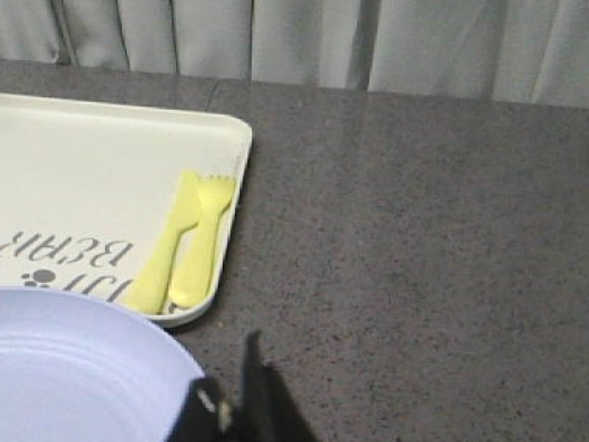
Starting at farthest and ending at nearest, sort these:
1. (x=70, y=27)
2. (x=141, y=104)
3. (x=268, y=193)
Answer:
1. (x=70, y=27)
2. (x=141, y=104)
3. (x=268, y=193)

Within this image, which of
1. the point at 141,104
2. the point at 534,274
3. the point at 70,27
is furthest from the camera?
the point at 70,27

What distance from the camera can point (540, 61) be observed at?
70.1cm

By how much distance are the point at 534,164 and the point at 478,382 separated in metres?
0.261

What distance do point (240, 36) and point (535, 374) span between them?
1.364 feet

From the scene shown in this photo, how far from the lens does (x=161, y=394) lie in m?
0.360

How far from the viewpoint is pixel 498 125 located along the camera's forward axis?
0.674m

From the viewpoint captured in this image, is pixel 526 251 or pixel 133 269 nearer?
pixel 133 269

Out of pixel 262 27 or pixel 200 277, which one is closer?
pixel 200 277

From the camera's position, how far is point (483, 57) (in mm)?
705

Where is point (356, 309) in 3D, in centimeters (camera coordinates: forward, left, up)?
(45.0, -3.6, -5.2)

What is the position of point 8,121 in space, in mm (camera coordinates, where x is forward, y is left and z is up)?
(608, 235, 82)

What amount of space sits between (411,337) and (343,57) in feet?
1.126

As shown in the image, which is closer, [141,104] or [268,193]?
[268,193]

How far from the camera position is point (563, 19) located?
2.206 feet

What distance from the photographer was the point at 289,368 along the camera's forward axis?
1.328 ft

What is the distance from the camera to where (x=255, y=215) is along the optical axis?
527 mm

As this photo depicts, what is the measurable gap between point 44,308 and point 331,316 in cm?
16.2

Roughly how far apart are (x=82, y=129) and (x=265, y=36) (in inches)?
7.61

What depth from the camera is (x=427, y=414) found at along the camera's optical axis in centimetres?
38.7

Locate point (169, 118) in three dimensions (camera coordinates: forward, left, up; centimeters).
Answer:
(62.5, 10.4, 8.5)

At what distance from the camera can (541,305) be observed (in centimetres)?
47.0

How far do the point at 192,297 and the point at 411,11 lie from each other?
1.202ft
